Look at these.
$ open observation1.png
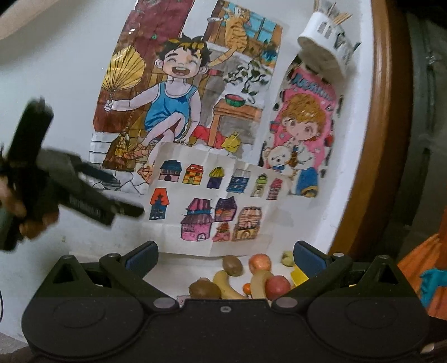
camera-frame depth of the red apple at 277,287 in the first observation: 17.1 inches
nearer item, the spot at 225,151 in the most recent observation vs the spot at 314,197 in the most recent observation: The spot at 225,151 in the most recent observation
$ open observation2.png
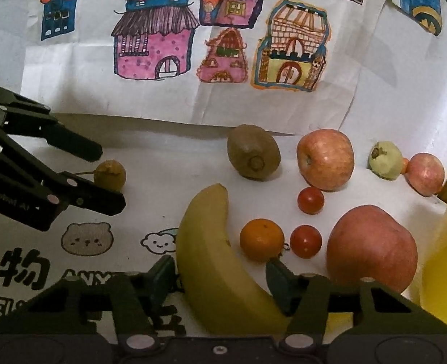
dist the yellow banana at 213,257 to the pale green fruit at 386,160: 12.1 inches
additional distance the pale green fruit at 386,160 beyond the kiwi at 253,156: 3.0 inches
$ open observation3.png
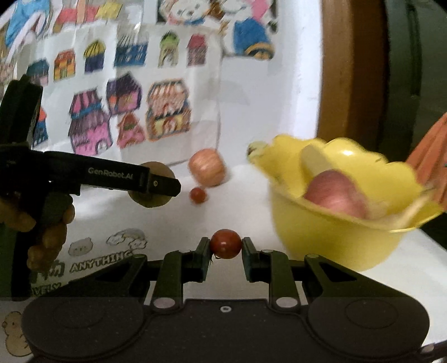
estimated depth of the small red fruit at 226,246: 5.4 inches
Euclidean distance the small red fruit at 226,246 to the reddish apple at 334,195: 3.7 inches
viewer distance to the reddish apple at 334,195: 6.0 inches
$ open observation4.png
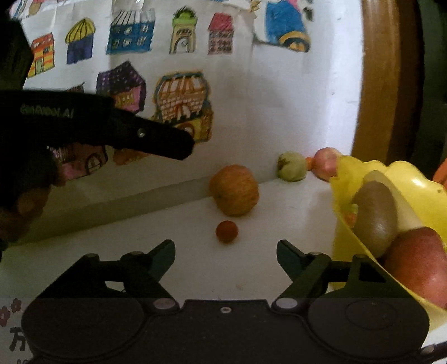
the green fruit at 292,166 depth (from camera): 13.7 inches
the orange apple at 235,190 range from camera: 10.2 inches
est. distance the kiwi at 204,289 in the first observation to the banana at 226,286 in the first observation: 2.7 inches
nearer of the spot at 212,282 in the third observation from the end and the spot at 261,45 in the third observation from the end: The spot at 212,282 in the third observation from the end
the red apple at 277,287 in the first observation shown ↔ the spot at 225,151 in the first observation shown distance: 13.2 inches
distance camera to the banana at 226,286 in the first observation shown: 17.6 inches
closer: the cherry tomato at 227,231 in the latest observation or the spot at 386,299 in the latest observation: The spot at 386,299 in the latest observation
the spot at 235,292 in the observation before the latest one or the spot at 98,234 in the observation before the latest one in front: The spot at 235,292 in the observation before the latest one
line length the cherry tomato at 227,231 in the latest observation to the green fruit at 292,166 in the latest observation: 7.2 inches
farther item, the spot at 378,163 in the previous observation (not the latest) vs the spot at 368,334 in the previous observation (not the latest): The spot at 378,163 in the previous observation (not the latest)
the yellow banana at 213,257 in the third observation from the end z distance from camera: 5.6 inches
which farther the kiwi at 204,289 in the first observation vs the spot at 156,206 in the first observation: The spot at 156,206 in the first observation
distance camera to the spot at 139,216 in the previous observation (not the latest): 11.3 inches
